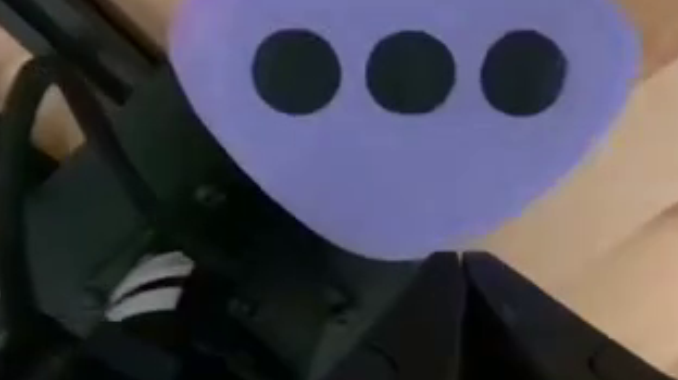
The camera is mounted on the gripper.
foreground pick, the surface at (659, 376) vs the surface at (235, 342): the surface at (659, 376)
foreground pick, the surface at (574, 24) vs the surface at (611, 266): the surface at (574, 24)
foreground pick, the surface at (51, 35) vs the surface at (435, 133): the surface at (435, 133)
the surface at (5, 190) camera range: 193 millimeters
